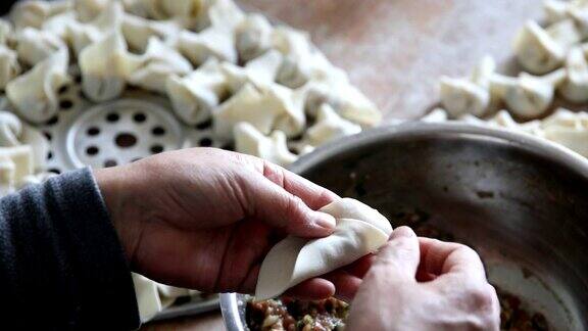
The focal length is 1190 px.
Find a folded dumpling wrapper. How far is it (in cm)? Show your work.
Position in the image: (323, 250)
Opposite edges: (255, 289), (383, 216)
Span in pixels = √((383 - 255)² + (289 - 216)²) = 147 px
True span ≈ 9.0 cm
Distance = focal length × true span / span in pixels = 1190 × 9.0 / 147 = 72.9 cm
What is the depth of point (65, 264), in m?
0.700
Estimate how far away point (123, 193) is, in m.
0.727
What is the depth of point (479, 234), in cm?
87.2
